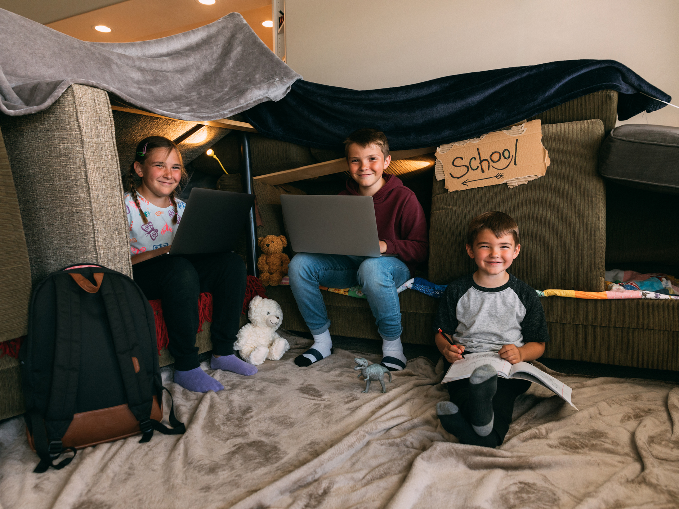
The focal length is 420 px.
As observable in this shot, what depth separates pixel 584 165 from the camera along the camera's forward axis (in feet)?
4.18

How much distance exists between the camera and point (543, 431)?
929 millimetres

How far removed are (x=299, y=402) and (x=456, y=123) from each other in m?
1.05

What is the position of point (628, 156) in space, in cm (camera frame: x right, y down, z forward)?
(81, -27, 118)

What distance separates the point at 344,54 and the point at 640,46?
1.23m

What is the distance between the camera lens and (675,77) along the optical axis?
5.14 ft

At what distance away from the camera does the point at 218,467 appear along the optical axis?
0.83 m

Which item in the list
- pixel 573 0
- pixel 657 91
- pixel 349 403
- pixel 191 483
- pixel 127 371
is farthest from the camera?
pixel 573 0

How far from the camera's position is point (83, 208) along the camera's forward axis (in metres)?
0.99

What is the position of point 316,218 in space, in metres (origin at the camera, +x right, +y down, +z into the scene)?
(-0.08, -0.12, 1.36)

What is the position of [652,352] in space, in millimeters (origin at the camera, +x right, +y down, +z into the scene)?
(855, 269, 1162)

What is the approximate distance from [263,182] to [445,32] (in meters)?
1.05

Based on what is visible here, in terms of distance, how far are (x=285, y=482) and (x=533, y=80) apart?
137cm

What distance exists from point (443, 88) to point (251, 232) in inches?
36.0

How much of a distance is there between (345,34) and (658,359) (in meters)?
1.86

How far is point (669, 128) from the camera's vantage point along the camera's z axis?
3.79ft

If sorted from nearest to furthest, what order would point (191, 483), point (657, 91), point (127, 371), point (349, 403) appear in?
1. point (191, 483)
2. point (127, 371)
3. point (349, 403)
4. point (657, 91)

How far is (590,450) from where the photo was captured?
0.86 metres

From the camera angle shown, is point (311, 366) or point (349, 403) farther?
point (311, 366)

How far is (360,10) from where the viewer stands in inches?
80.1

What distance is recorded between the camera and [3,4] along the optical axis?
10.4ft

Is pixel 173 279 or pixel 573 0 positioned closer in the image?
pixel 173 279

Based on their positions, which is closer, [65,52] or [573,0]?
[65,52]
